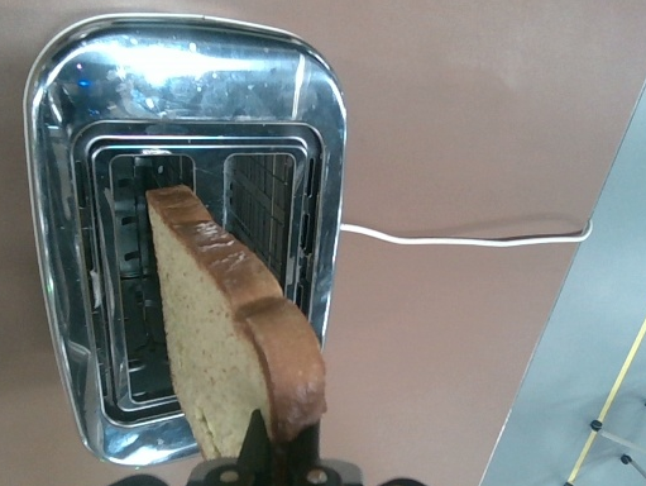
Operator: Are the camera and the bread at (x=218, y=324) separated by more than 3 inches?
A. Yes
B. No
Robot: A
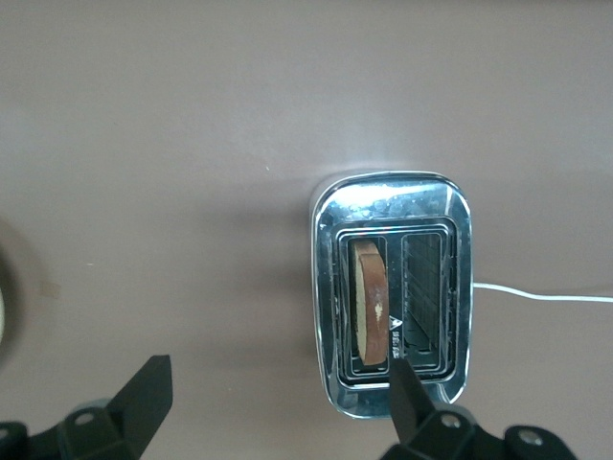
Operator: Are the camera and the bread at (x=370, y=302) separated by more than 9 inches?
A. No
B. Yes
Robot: B
